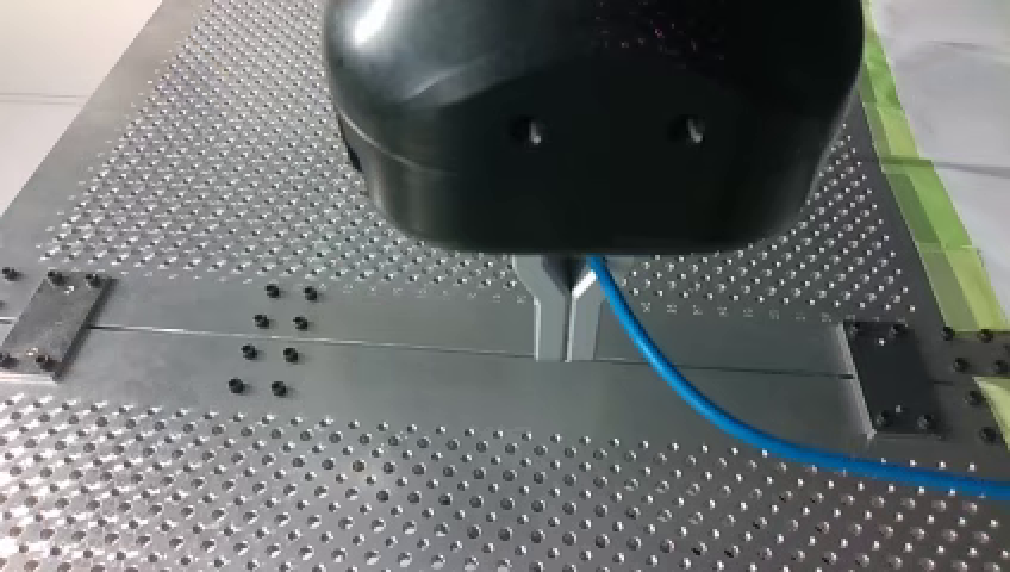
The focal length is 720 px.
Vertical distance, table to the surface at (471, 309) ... 0.0 cm
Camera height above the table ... 43.6 cm
